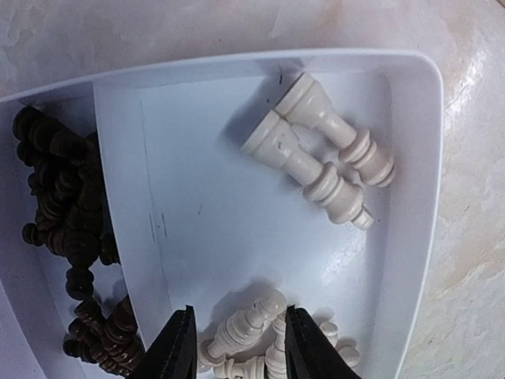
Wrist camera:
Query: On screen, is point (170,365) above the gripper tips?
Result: No.
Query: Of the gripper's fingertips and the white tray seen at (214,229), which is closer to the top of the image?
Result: The white tray seen at (214,229).
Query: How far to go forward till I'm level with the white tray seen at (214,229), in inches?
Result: 1.6 inches.
